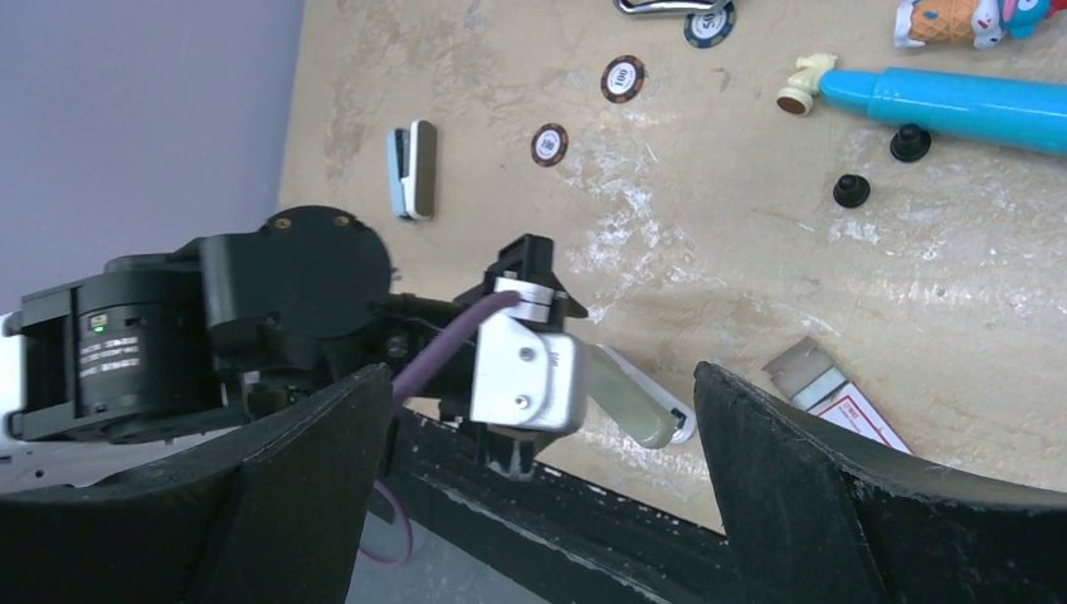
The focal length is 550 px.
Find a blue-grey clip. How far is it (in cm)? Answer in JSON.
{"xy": [414, 170], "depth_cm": 56.7}
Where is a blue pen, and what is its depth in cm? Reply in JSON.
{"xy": [969, 106], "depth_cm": 29.7}
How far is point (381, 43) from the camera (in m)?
0.655
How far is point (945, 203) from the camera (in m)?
0.326
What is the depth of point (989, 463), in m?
0.309
